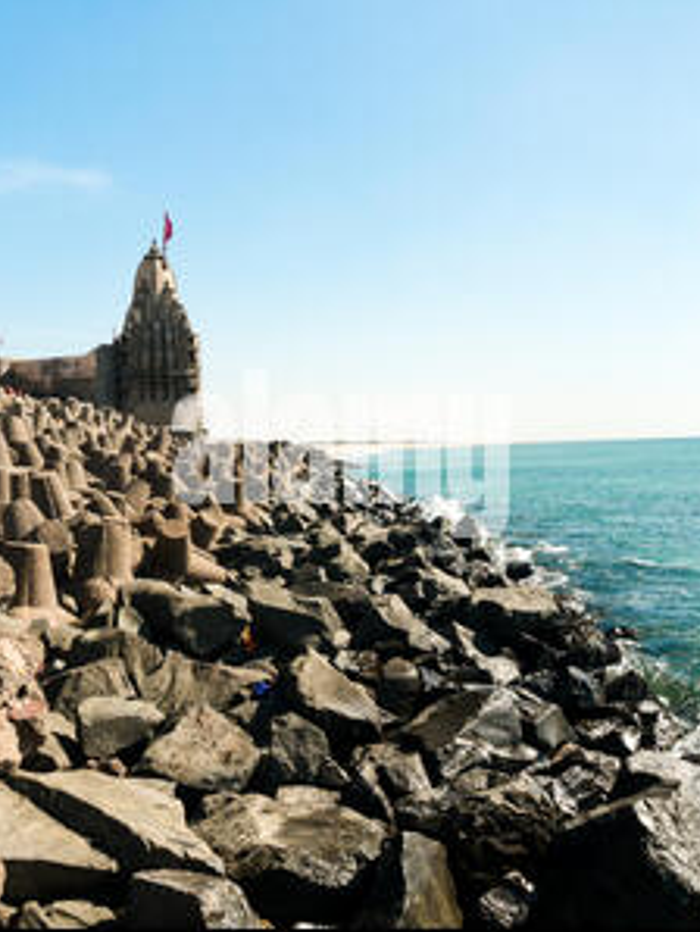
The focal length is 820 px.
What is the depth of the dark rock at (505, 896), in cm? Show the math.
Edges: (476, 900), (535, 900)
Actual size ≈ 27.8 cm
Apparent size = 535 − 476 = 59 px
Depth = focal length × actual size ÷ apparent size = 820 × 27.8 ÷ 59 = 386.4 cm
